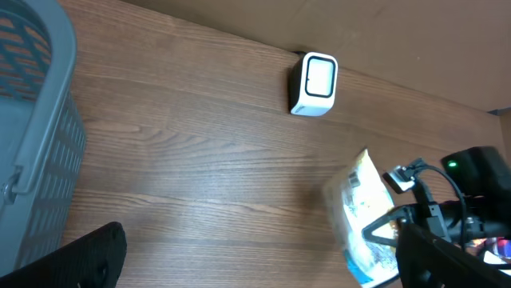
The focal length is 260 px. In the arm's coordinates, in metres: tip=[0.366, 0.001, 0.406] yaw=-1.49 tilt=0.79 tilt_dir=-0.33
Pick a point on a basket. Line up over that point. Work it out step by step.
Basket: pixel (41, 124)
Spot straight below the gripper: (169, 215)
Gap right in the picture ≈ -0.119 m
Gap up in the picture ≈ 0.071 m
Picture right, in the arm's axes = (cos(yaw), sin(yaw)) = (cos(-1.49), sin(-1.49)) = (0.081, -0.997)
Picture up, in the arm's axes = (-sin(yaw), cos(yaw)) = (0.997, 0.081)
Move = gap right * picture right + gap up * picture up = -0.119 * (0.081, -0.997) + 0.071 * (0.997, 0.081) = (0.061, 0.124) m
Goal = tip + move = (0.366, 0.001) + (0.061, 0.124) = (0.427, 0.125) m
Length of the move = sqrt(0.061^2 + 0.124^2) = 0.138 m
Lined up to begin with (within 0.02 m)? 0.138 >= 0.02, so no
